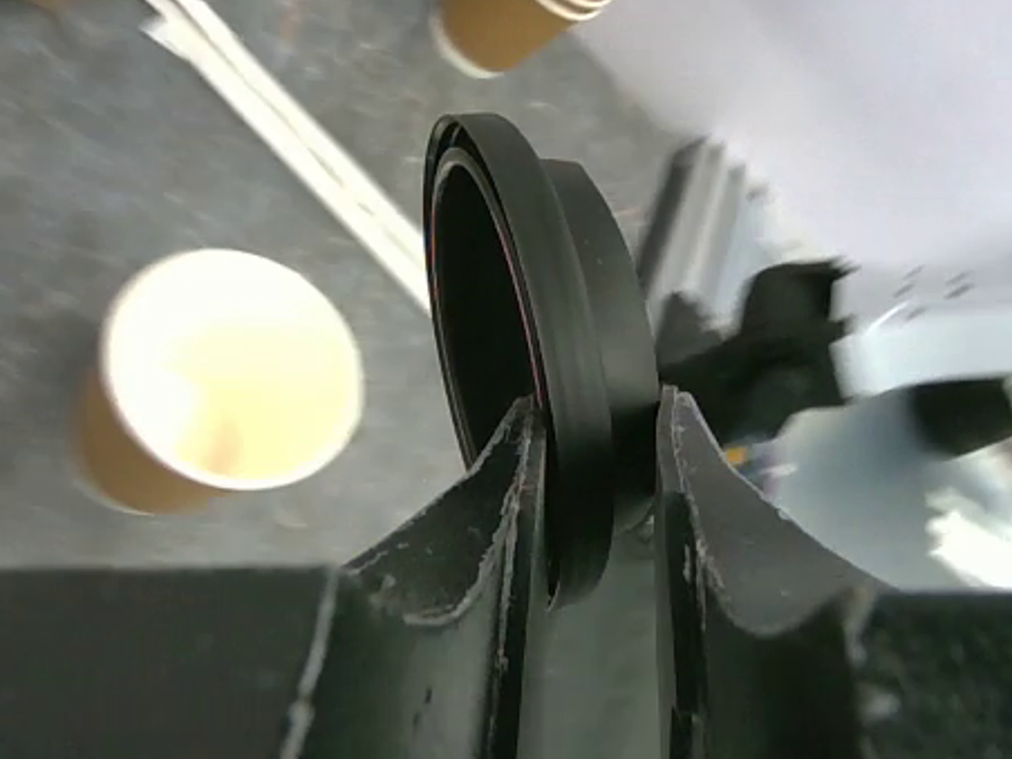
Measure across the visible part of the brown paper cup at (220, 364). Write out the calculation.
True size ≈ 8.8 cm
Edge pixels: (220, 249), (220, 495)
Apparent size = 495 − 249 = 246 px
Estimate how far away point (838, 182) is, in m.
0.822
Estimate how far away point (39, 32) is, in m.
0.398
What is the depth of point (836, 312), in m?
0.500
